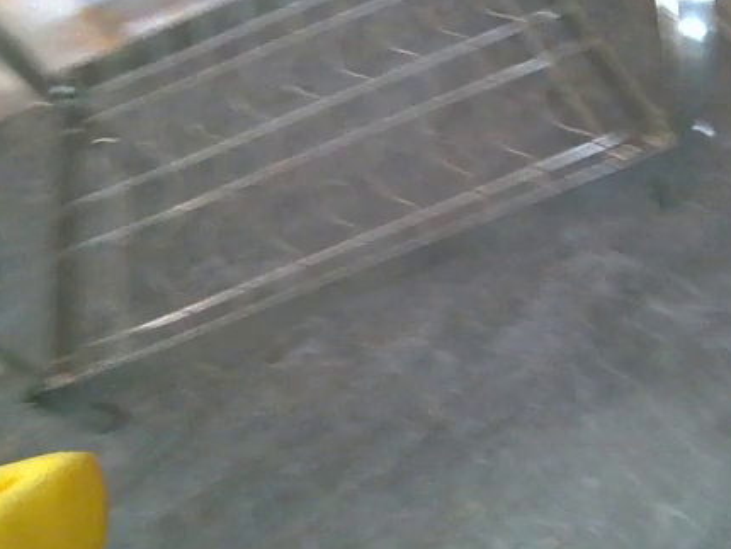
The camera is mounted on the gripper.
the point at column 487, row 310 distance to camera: 392 millimetres
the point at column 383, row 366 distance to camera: 397 millimetres
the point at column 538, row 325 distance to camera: 376 millimetres
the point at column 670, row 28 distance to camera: 280 millimetres
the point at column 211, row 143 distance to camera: 480 millimetres
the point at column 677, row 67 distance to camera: 295 millimetres
